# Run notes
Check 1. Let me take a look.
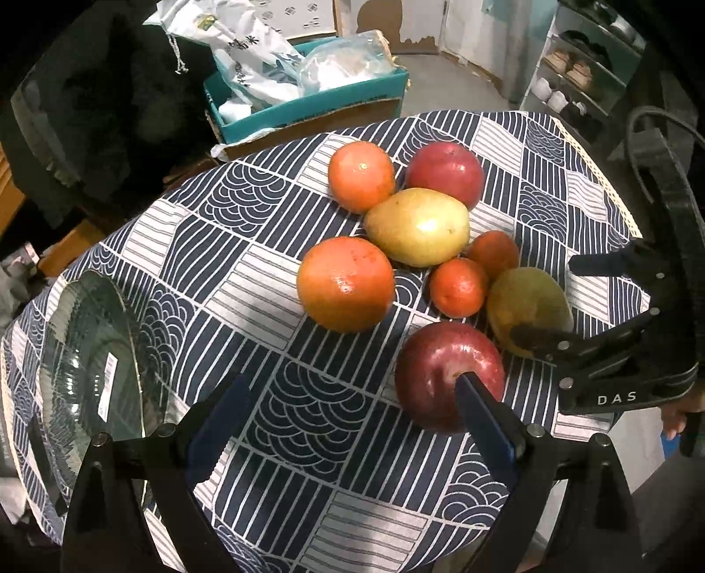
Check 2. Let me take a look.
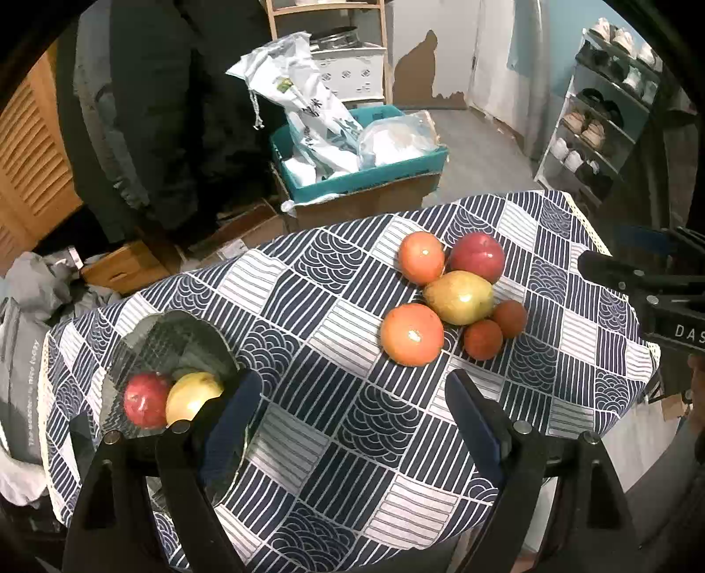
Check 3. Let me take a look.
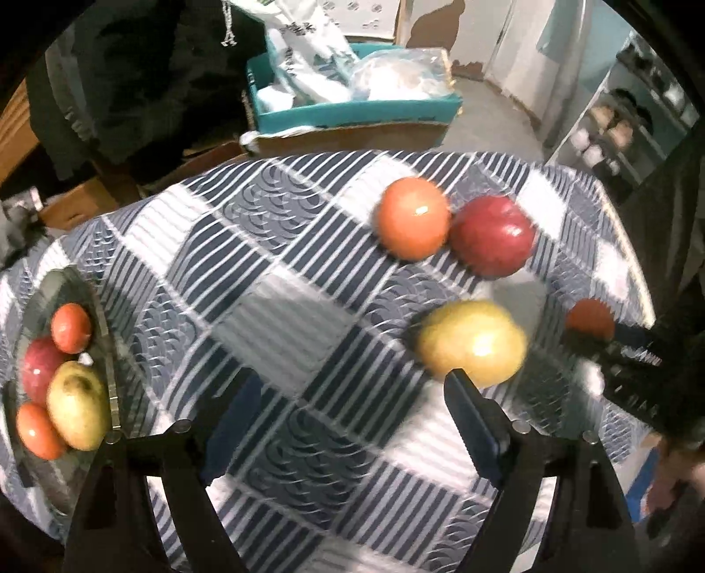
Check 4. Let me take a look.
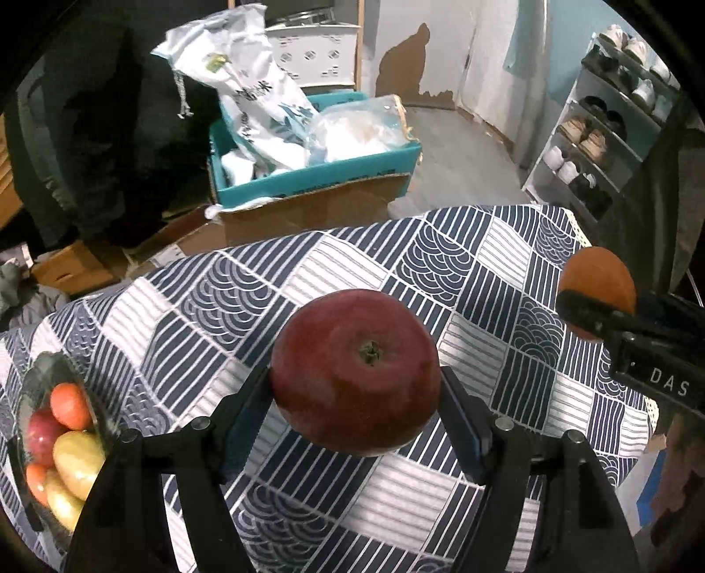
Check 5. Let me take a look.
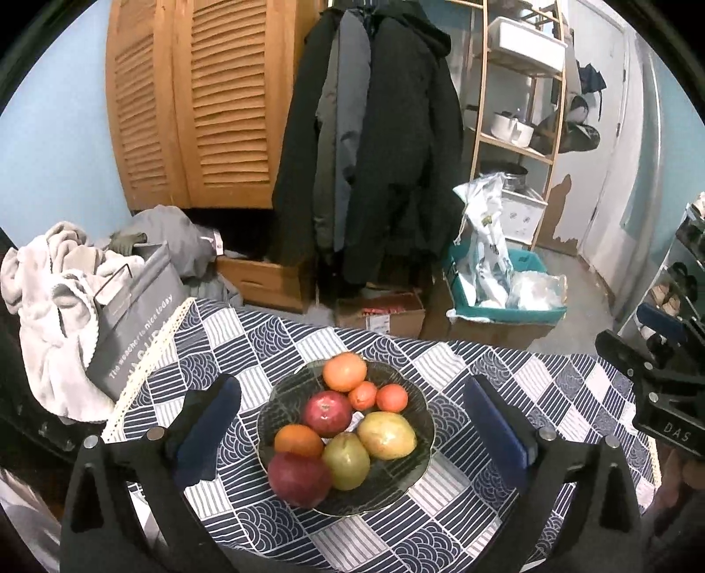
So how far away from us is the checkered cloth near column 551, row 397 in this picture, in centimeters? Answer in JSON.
{"answer_cm": 39.2}
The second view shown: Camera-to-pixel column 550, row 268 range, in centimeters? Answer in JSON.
{"answer_cm": 34.2}
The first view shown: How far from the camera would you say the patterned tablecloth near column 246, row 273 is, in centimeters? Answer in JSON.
{"answer_cm": 20.7}
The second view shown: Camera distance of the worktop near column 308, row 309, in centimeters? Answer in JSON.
{"answer_cm": 30.3}
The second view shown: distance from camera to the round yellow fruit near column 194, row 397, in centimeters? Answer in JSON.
{"answer_cm": 21.3}
